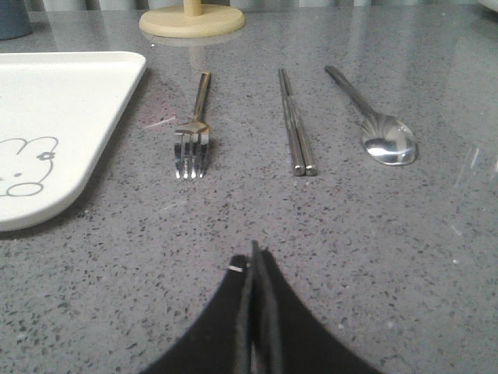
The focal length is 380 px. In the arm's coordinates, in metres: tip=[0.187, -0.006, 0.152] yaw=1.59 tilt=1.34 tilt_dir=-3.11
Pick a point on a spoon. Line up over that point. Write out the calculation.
Spoon: at (390, 142)
Where the gripper would land: (264, 366)
Offset right in the image ≈ 0.094 m
Offset up in the image ≈ 0.160 m
Image right, in the arm's axes = (cos(yaw), sin(yaw)) = (cos(1.59), sin(1.59)) = (-0.019, 1.000)
Image up, in the arm's axes = (-sin(yaw), cos(yaw)) = (-1.000, -0.019)
Move = offset right * image right + offset up * image up = 0.094 * (-0.019, 1.000) + 0.160 * (-1.000, -0.019) = (-0.162, 0.091) m
New position = tip + move = (0.187, -0.006) + (-0.162, 0.091) = (0.025, 0.085) m
Length of the move = sqrt((-0.162)^2 + 0.091^2) = 0.186 m
Lined up before the move (within 0.02 m)? 0.186 >= 0.02, so no
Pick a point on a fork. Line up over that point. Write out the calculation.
Fork: at (191, 134)
Where the gripper would land: (264, 366)
Offset right in the image ≈ -0.044 m
Offset up in the image ≈ 0.156 m
Image right, in the arm's axes = (cos(yaw), sin(yaw)) = (cos(1.59), sin(1.59)) = (-0.019, 1.000)
Image up, in the arm's axes = (-sin(yaw), cos(yaw)) = (-1.000, -0.019)
Move = offset right * image right + offset up * image up = -0.044 * (-0.019, 1.000) + 0.156 * (-1.000, -0.019) = (-0.155, -0.047) m
New position = tip + move = (0.187, -0.006) + (-0.155, -0.047) = (0.032, -0.053) m
Length of the move = sqrt((-0.155)^2 + (-0.047)^2) = 0.162 m
Lined up before the move (within 0.02 m)? 0.162 >= 0.02, so no
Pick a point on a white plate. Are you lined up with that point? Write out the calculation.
White plate: at (64, 100)
Where the gripper would land: (264, 366)
Offset right in the image ≈ -0.164 m
Offset up in the image ≈ 0.234 m
Image right, in the arm's axes = (cos(yaw), sin(yaw)) = (cos(1.59), sin(1.59)) = (-0.019, 1.000)
Image up, in the arm's axes = (-sin(yaw), cos(yaw)) = (-1.000, -0.019)
Move = offset right * image right + offset up * image up = -0.164 * (-0.019, 1.000) + 0.234 * (-1.000, -0.019) = (-0.231, -0.168) m
New position = tip + move = (0.187, -0.006) + (-0.231, -0.168) = (-0.044, -0.174) m
Length of the move = sqrt((-0.231)^2 + (-0.168)^2) = 0.286 m
Lined up (within 0.02 m)? 0.286 >= 0.02, so no
